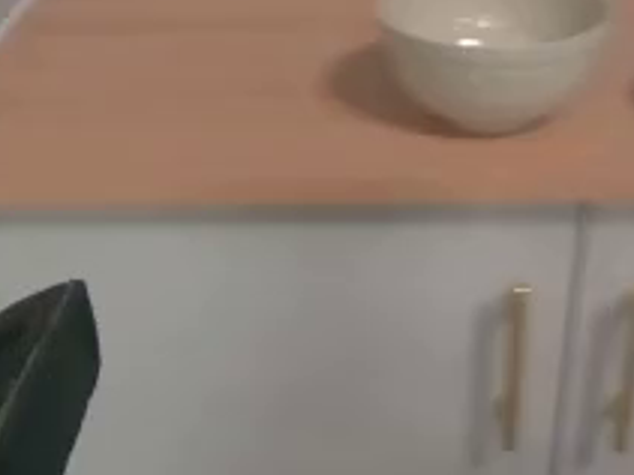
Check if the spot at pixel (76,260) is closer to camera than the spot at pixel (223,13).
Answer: Yes
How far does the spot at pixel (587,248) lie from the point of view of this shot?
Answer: 596 millimetres
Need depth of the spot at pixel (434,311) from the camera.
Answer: 631 millimetres
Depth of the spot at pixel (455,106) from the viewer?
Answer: 576 millimetres
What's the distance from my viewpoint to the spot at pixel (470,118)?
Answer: 584 millimetres
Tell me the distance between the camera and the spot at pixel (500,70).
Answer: 546 millimetres
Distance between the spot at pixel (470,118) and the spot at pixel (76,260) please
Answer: 256 millimetres
